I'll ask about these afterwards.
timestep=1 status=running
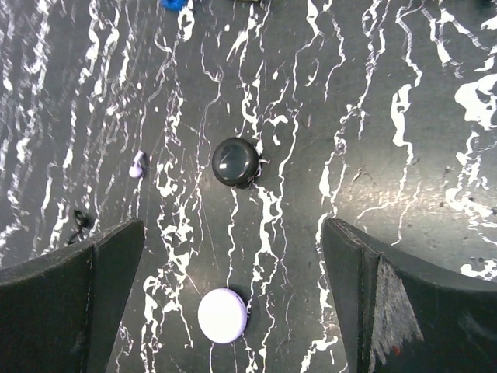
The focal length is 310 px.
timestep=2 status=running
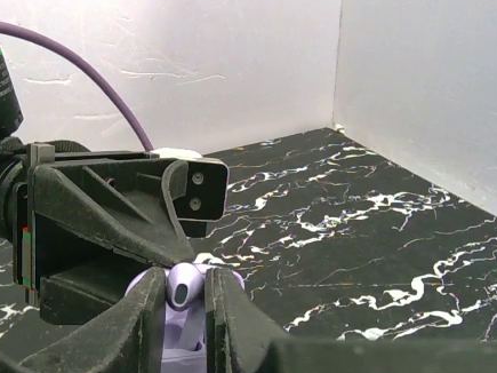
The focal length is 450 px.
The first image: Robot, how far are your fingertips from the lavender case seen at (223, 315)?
Straight-line range from the fingertips to the lavender case seen at (223, 315): 17cm.
